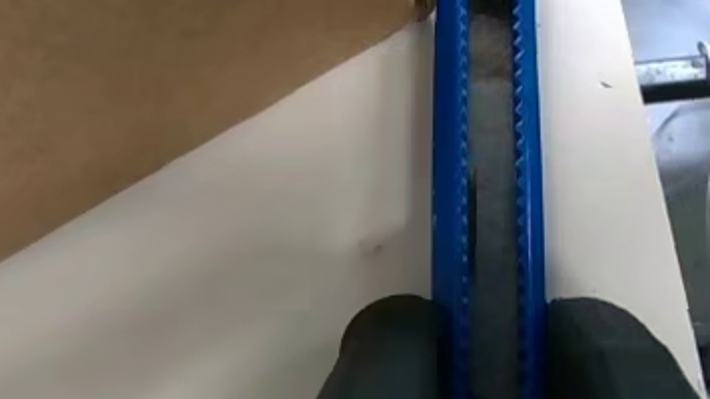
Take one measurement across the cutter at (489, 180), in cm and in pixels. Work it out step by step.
Real size ≈ 1.5 cm
Endpoints: (433, 182), (541, 180)
Apparent size = sqrt((541 - 433)^2 + (182 - 180)^2) = 108 px
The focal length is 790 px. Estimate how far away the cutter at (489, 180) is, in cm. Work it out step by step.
Depth = focal length * real size / apparent size = 790 * 1.5 / 108 = 11.0 cm
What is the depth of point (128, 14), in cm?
8.9
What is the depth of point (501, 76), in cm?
11.4
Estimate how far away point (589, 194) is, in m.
0.12
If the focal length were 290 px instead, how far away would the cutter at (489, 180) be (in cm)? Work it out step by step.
Depth = focal length * real size / apparent size = 290 * 1.5 / 108 = 4.0 cm
